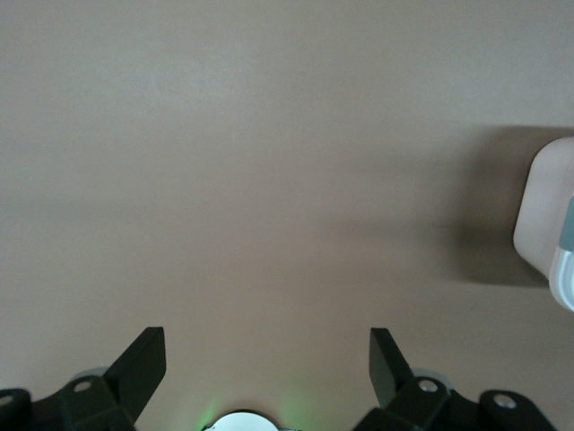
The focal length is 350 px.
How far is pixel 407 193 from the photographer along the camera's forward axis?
0.543 metres

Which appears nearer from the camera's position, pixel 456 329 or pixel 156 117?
pixel 156 117

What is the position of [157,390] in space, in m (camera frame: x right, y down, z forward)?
(-0.258, 0.333, 0.673)

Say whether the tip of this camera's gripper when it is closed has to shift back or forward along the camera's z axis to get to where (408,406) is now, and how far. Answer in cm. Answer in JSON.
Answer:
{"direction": "back", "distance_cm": 6.9}

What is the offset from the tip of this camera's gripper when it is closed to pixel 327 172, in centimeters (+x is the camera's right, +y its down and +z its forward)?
(7.0, -13.4, 37.8)

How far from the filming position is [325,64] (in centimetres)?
50.2

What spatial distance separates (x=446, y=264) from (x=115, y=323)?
59.6 centimetres

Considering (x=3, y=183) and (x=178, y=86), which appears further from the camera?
(x=3, y=183)

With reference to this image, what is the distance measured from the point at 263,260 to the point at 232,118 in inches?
9.27

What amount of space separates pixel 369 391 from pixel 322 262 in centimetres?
27.1

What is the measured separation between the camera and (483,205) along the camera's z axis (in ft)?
1.772

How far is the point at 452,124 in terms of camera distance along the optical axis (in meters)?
0.512

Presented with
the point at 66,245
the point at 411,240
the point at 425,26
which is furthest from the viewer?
the point at 66,245

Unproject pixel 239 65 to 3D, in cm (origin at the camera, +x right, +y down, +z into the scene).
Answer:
(-7.3, -22.6, 50.9)

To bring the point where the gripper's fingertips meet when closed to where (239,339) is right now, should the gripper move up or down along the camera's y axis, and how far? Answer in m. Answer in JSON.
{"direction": "down", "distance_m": 0.157}

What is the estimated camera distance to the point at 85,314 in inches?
25.14

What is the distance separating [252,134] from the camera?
53.4 cm

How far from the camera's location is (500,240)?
21.77 inches

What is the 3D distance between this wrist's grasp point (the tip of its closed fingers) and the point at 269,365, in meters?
0.520

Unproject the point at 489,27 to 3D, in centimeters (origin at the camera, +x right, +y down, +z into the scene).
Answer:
(27.7, -26.6, 47.8)

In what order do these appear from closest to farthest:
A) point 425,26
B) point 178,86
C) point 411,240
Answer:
1. point 425,26
2. point 178,86
3. point 411,240

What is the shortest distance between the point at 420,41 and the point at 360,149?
168mm

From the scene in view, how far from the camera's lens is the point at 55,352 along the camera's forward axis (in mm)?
665

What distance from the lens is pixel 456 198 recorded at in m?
0.540

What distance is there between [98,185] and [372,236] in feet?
1.506

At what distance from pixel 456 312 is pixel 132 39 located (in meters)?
0.672
